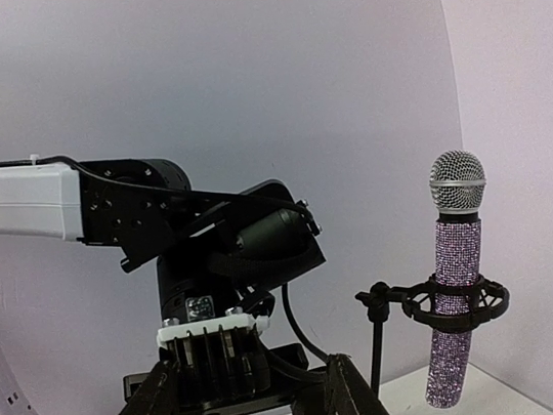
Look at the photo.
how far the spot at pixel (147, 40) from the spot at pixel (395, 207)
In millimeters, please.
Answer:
~495 millimeters
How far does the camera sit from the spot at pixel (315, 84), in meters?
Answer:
~0.541 meters
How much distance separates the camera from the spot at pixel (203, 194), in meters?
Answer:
~0.223 meters
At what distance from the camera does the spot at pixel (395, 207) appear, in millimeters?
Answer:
~608 millimeters
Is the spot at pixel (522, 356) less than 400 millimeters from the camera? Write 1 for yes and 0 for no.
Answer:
0
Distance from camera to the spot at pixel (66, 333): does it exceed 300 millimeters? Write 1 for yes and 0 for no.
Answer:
1
